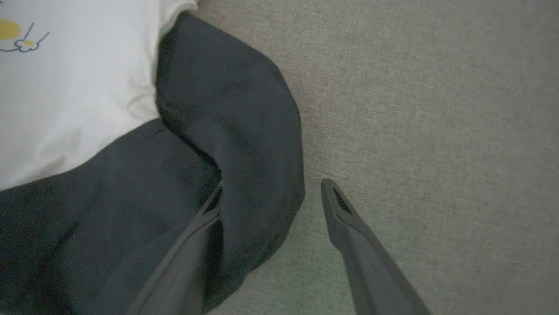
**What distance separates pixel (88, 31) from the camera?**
14 centimeters

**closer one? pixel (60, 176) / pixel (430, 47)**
pixel (60, 176)

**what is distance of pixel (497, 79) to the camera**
15 centimeters

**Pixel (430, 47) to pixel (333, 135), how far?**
10 centimeters

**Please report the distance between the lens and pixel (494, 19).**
16 centimeters

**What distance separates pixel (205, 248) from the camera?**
7 centimeters

